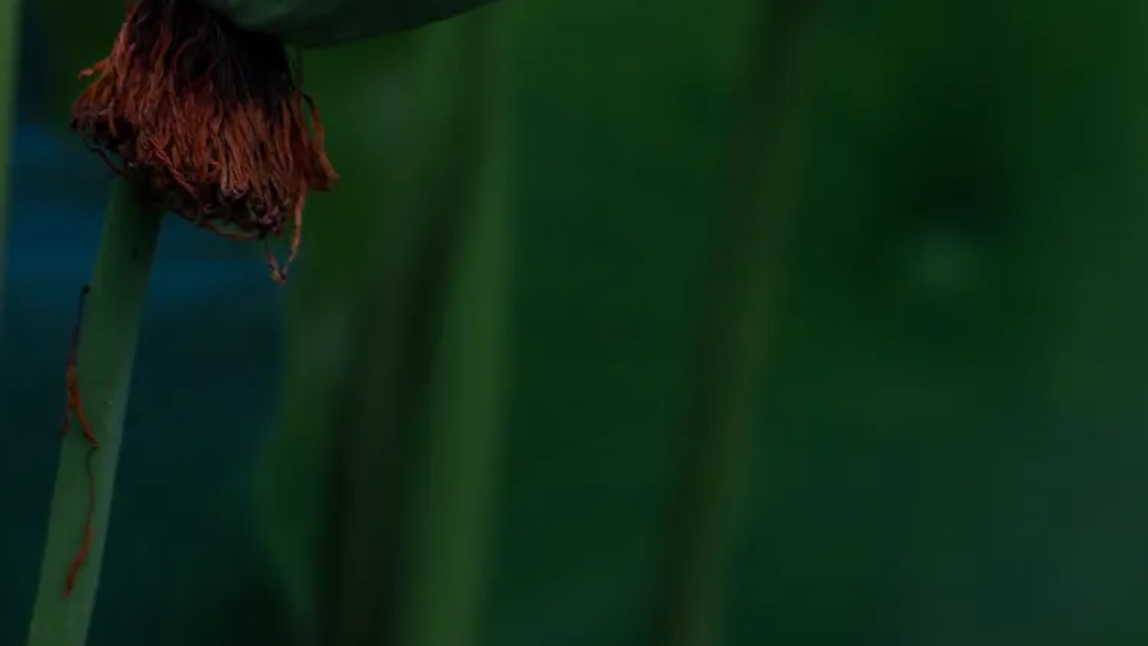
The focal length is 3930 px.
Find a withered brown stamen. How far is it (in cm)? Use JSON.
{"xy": [206, 116], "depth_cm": 75.8}
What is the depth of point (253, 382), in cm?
112.3
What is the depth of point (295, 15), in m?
0.76
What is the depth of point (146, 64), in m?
0.76
